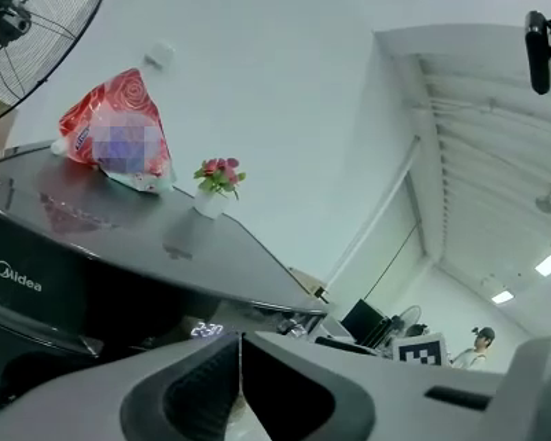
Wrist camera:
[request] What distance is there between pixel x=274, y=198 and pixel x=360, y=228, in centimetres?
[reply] 113.3 cm.
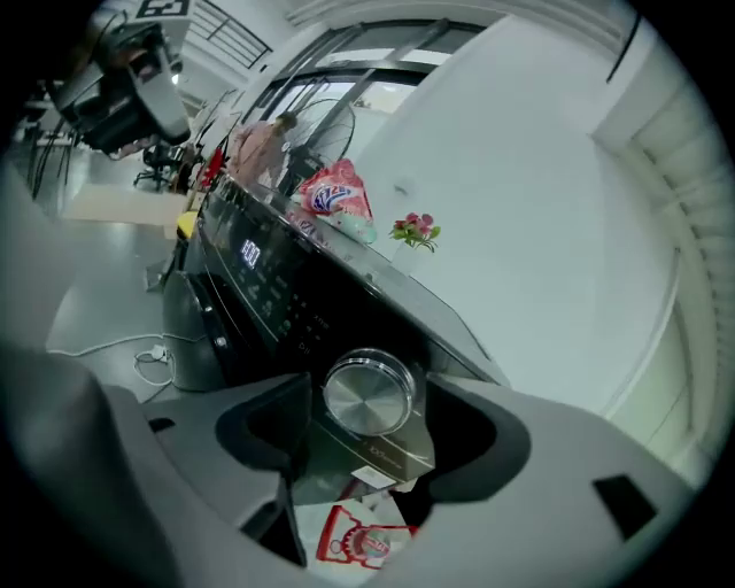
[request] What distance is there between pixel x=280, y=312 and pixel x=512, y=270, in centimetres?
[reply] 97.5 cm.
